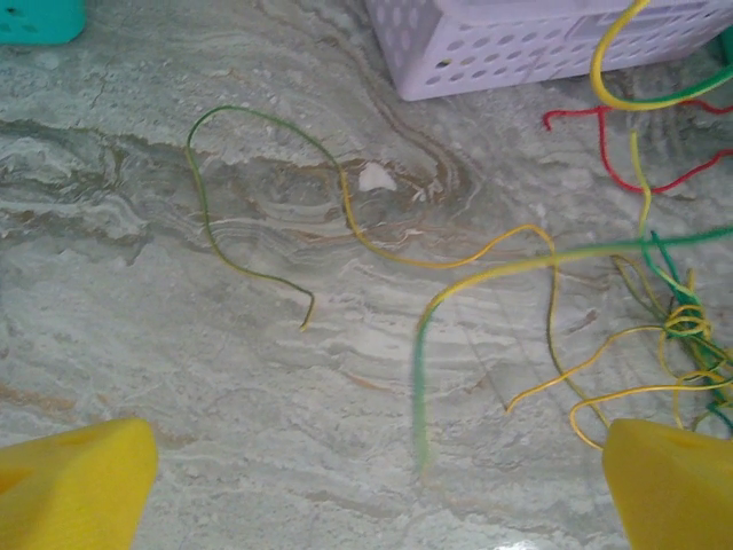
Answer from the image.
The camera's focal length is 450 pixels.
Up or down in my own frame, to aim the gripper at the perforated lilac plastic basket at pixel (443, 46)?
up
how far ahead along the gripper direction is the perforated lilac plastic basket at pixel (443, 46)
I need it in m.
0.175
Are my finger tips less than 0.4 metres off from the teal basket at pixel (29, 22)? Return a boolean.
True
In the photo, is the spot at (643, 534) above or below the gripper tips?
Below
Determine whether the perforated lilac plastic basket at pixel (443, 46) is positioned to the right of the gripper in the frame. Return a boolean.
True
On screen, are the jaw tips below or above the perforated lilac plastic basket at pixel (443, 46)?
Below
